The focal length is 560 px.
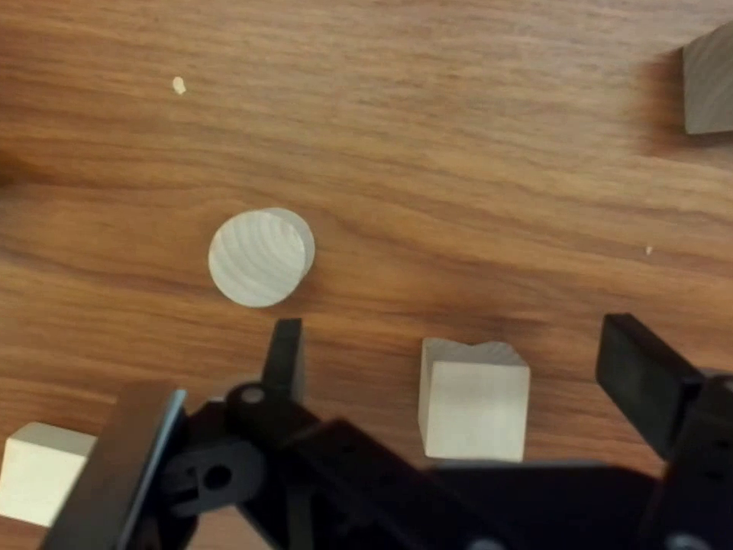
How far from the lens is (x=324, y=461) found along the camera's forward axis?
0.292 feet

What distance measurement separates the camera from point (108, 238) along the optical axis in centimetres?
20.6

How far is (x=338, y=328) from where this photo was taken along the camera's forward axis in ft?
0.684

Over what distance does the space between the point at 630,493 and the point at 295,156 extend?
149mm

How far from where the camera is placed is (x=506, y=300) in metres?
0.205

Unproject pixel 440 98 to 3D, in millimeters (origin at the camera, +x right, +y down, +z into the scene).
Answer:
(25, -61, 193)

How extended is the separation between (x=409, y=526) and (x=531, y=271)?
14.3 cm

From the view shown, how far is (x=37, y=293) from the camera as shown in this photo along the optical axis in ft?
0.691

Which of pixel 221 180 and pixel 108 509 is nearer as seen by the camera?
pixel 108 509

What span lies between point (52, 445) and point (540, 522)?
185mm

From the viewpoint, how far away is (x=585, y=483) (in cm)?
9.0

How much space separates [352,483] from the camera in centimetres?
8.4

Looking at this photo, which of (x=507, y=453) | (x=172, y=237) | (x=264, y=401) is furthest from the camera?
(x=172, y=237)

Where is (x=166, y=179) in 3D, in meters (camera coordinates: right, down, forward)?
(-0.072, -0.035, 0.201)

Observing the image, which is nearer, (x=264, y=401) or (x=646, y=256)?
(x=264, y=401)

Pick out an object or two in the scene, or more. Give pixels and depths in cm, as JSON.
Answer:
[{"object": "cube", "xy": [479, 408], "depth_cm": 18.1}]

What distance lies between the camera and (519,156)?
0.643 feet

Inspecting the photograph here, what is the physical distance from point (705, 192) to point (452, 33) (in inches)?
4.08
